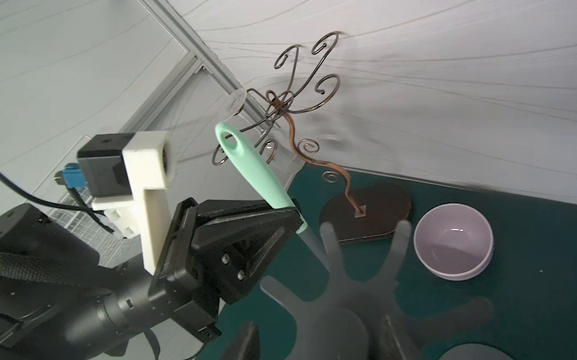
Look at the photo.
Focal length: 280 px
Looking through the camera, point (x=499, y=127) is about 0.390 meters away.
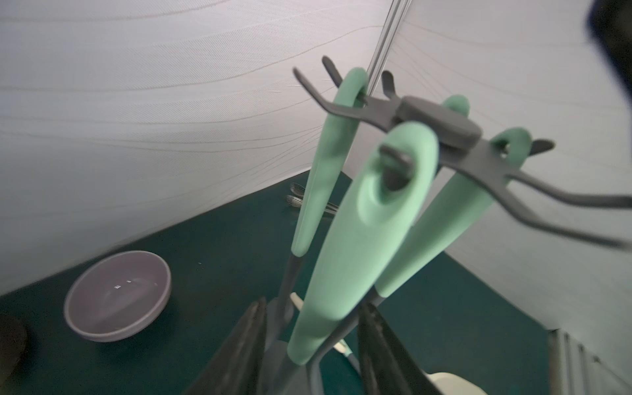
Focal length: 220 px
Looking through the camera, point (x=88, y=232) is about 0.368 meters away.
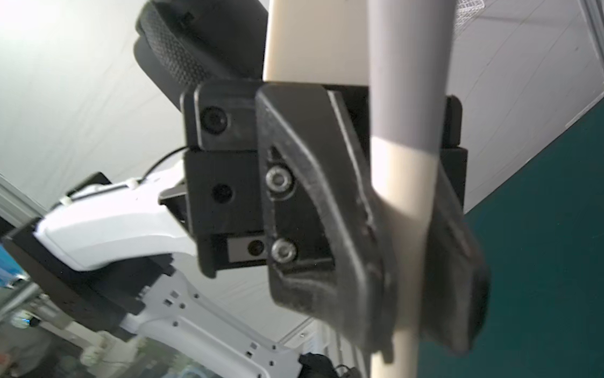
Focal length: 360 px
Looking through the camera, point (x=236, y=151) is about 0.141 meters away.
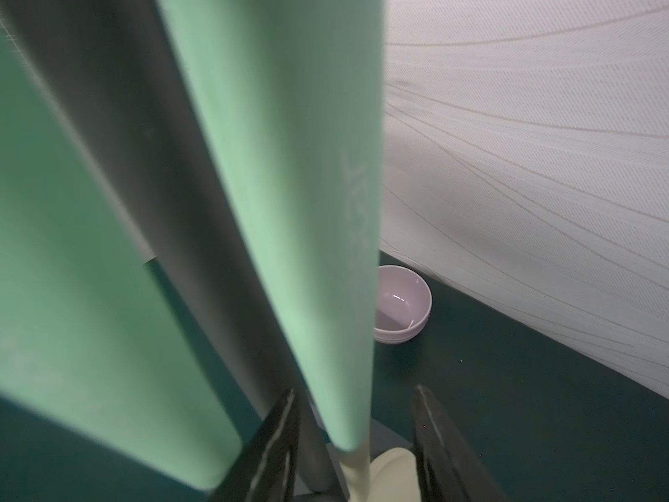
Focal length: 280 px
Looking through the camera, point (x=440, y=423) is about 0.077 meters away.
